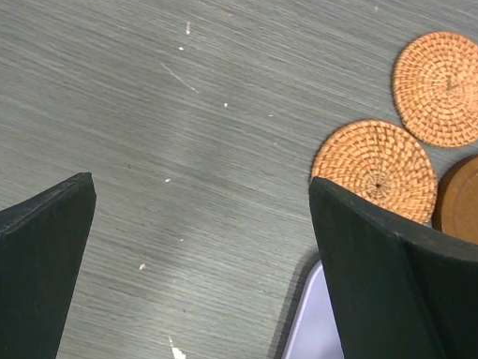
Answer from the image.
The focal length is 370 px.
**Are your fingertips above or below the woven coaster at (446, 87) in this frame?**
below

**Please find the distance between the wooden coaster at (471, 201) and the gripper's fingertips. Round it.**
around 26 centimetres

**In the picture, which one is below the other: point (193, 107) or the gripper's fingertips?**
the gripper's fingertips

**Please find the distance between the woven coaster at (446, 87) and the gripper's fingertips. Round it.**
around 26 centimetres

